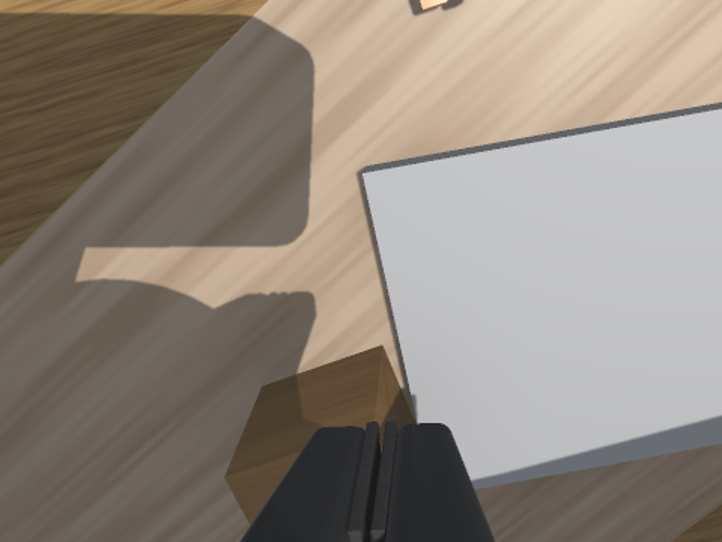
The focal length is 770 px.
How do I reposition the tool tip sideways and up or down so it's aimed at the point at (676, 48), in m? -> right 0.070 m; up 0.039 m
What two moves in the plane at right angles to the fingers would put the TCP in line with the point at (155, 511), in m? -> left 0.085 m; down 0.100 m
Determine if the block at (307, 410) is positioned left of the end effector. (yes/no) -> yes
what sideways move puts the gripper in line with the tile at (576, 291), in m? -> right 0.044 m
